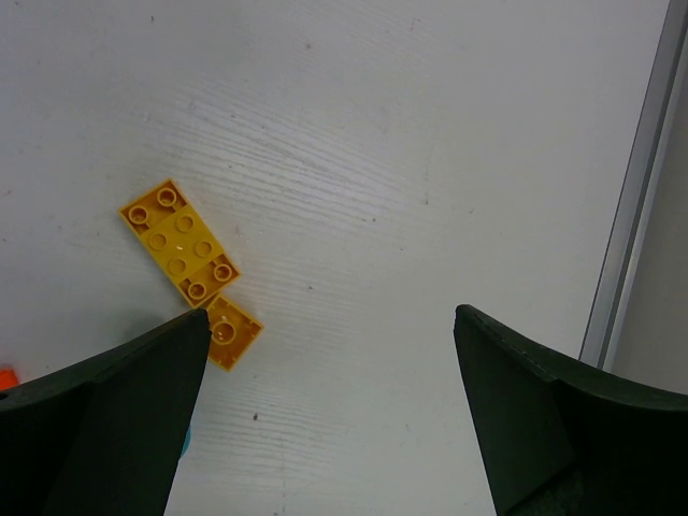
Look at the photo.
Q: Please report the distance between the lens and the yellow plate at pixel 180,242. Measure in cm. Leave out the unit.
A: 22.0
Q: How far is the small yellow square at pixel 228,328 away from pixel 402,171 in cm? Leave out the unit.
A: 14.9
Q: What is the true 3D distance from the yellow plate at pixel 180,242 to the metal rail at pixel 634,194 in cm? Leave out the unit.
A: 38.1
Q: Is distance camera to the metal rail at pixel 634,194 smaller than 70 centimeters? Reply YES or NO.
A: YES
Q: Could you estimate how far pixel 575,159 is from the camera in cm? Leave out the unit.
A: 33.6
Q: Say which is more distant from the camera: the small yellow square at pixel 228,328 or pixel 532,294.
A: pixel 532,294
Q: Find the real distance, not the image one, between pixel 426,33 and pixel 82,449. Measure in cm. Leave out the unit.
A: 29.7
